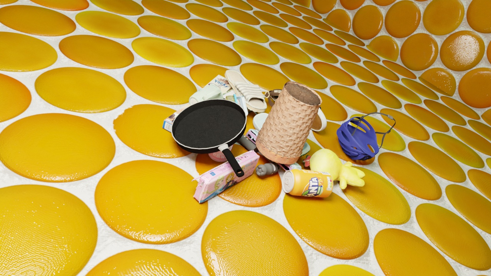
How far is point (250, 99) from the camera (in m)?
1.355
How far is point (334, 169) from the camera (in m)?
1.128
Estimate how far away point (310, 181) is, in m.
1.028
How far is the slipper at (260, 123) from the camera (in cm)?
123.1
